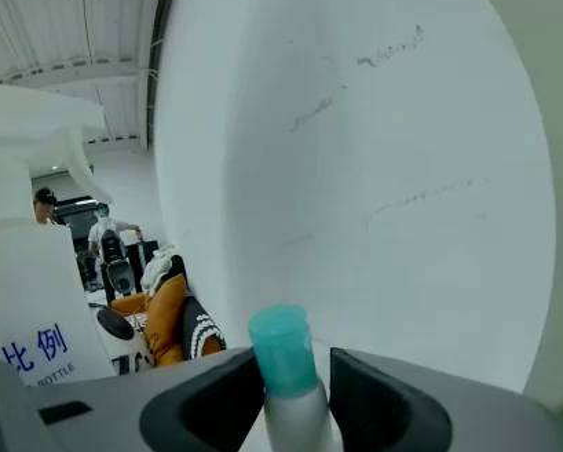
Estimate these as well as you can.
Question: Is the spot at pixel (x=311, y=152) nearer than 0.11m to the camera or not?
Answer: no

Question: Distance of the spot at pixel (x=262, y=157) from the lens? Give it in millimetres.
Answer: It's about 207mm away.

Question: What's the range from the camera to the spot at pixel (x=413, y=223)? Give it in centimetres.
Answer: It's about 9.1cm away.

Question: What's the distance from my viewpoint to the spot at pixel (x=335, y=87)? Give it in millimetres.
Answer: About 118mm.

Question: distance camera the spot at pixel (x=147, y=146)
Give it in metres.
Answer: The spot at pixel (x=147, y=146) sits about 3.223m away.

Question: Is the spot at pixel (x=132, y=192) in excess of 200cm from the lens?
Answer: yes

